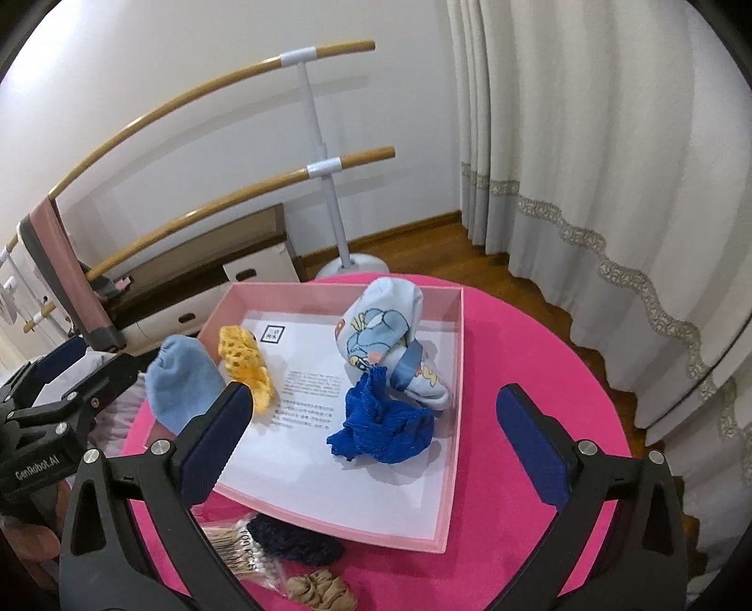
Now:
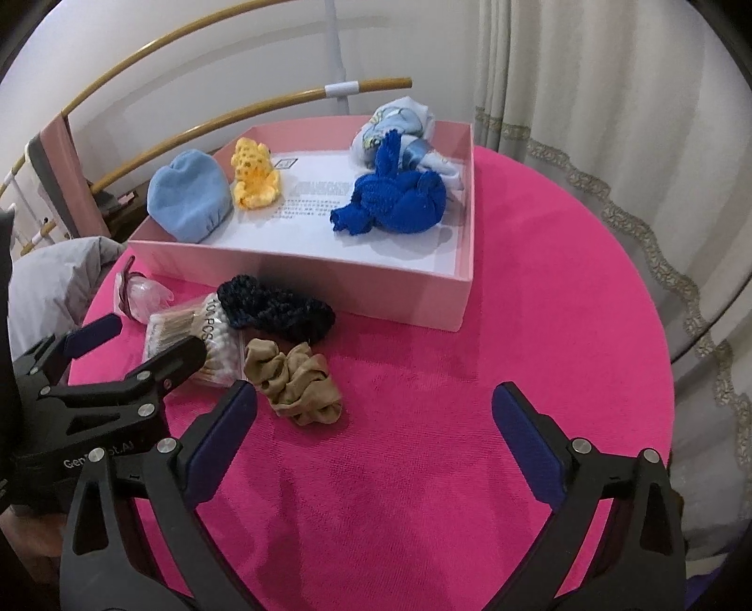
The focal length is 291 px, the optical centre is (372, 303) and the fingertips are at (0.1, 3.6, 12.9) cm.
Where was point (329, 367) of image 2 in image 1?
[345, 581]
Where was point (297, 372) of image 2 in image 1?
[326, 595]
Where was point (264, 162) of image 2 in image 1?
[252, 357]
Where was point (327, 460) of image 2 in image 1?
out of view
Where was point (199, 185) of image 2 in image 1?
[193, 384]
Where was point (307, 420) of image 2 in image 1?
out of view
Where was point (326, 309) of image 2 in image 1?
[337, 548]
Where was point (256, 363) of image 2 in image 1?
[297, 595]
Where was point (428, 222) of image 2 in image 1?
[417, 452]
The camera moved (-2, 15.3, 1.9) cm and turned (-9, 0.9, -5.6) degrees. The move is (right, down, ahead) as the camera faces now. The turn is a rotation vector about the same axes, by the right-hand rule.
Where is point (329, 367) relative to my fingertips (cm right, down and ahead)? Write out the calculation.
Same point in image 1: (345, 581)
Lens distortion: too large to triangulate
Depth ~ 16.9 cm
Right of the camera ~ -2.5 cm
Down from the camera ~ 3.9 cm
Offset = (right, down, depth) - fingertips = (-2.5, 3.9, 16.9) - (0.1, 3.6, 12.9) = (-2.6, 0.3, 4.0) cm
Is that point where the fingertips would close? no
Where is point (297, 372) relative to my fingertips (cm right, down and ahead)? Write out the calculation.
Same point in image 1: (326, 595)
Lens distortion: too large to triangulate
Depth ~ 13.7 cm
Right of the camera ~ -3.7 cm
Down from the camera ~ 3.4 cm
Offset = (right, down, depth) - fingertips = (-3.7, 3.4, 13.7) - (0.1, 3.6, 12.9) = (-3.8, -0.2, 0.8) cm
Is that point where the fingertips would close? maybe
